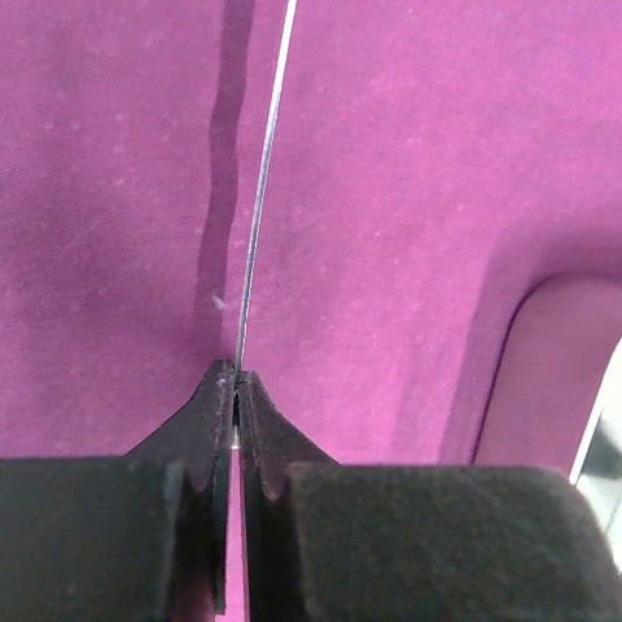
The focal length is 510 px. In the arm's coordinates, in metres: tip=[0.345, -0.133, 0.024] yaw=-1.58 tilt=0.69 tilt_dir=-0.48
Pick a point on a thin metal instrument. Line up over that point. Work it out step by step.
Thin metal instrument: pixel (280, 65)
Going straight down, the gripper lands at: (224, 365)
Gap right in the picture ≈ 0.013 m
Gap up in the picture ≈ 0.087 m
Picture right, in the arm's axes = (cos(yaw), sin(yaw)) = (cos(-1.58), sin(-1.58)) = (-0.009, -1.000)
Picture up, in the arm's axes = (-sin(yaw), cos(yaw)) = (1.000, -0.009)
Move = gap right × picture right + gap up × picture up = 0.013 × (-0.009, -1.000) + 0.087 × (1.000, -0.009) = (0.087, -0.014) m
Goal = tip + move = (0.345, -0.133) + (0.087, -0.014) = (0.432, -0.147) m
Length of the move = √(0.087² + (-0.014)²) = 0.088 m
Already lined up (within 0.02 m)? 0.088 ≥ 0.02, so no
